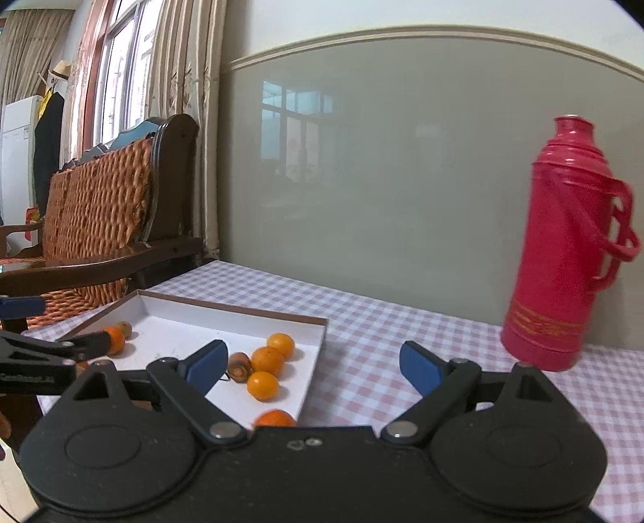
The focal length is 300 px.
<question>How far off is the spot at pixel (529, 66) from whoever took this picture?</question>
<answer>33.3 centimeters</answer>
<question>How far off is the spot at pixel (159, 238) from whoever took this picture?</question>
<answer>67.3 centimeters</answer>
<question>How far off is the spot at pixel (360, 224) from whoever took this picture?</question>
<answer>59.4 centimeters</answer>
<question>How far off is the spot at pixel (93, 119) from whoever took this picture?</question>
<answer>136.9 centimeters</answer>
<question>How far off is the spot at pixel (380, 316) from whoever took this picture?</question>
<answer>50.2 centimeters</answer>
